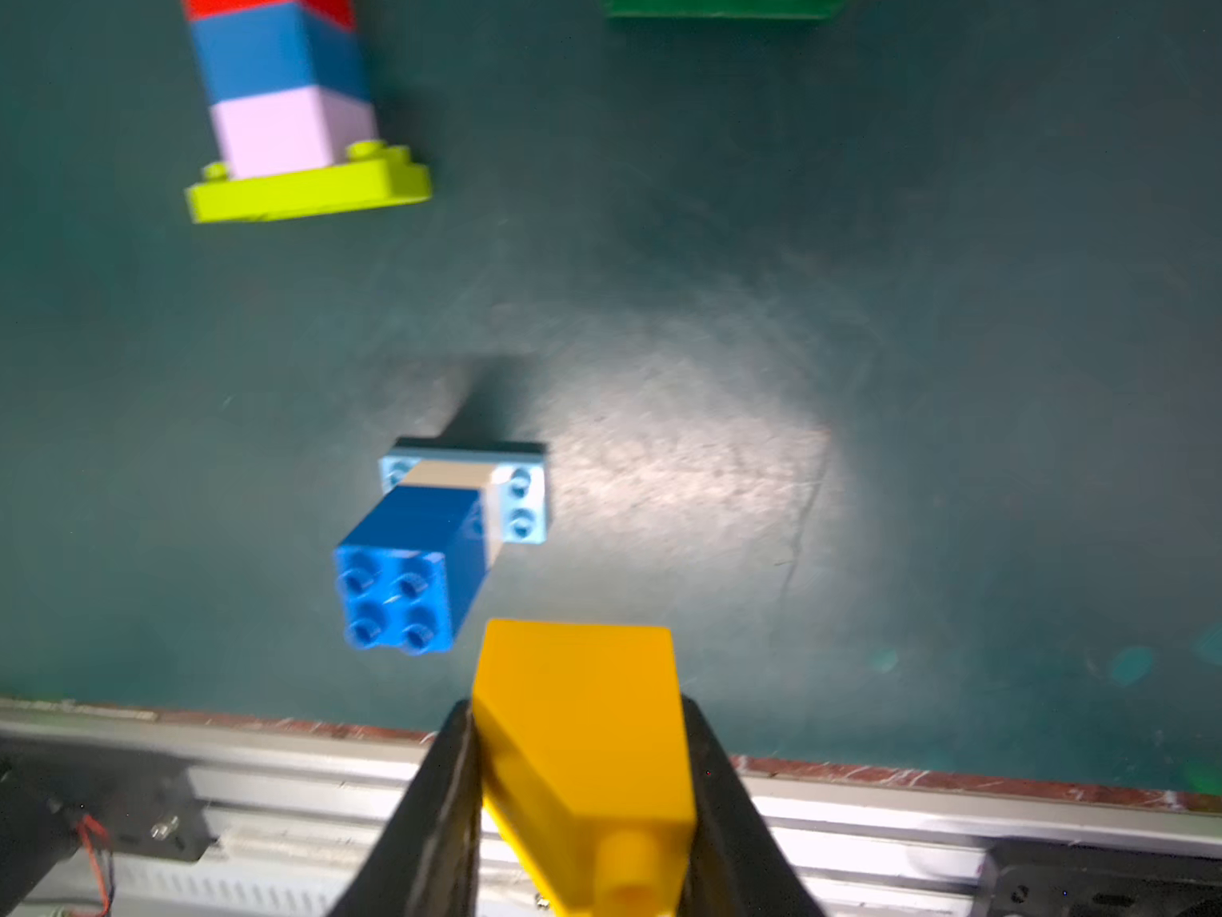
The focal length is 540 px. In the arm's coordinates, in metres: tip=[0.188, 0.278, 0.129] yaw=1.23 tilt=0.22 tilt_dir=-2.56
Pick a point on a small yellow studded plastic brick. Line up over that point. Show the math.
Small yellow studded plastic brick: at (582, 747)
Spot straight below the gripper: (564, 736)
Error right in the image ≈ 0.005 m
Error up in the image ≈ 0.011 m (measured in the arm's xy plane; from this camera angle, the point appears below the landing spot)
Image right, in the arm's axes = (cos(yaw), sin(yaw)) = (cos(1.23), sin(1.23)) = (0.334, 0.942)
Image up, in the arm's axes = (-sin(yaw), cos(yaw)) = (-0.942, 0.334)
Move = error right × image right + error up × image up = 0.005 × (0.334, 0.942) + 0.011 × (-0.942, 0.334) = (-0.009, 0.008) m
New position = tip + move = (0.188, 0.278) + (-0.009, 0.008) = (0.179, 0.286) m
Length of the move = √((-0.009)² + 0.008²) = 0.012 m
Already lined up (within 0.02 m)? 0.012 < 0.02, so yes
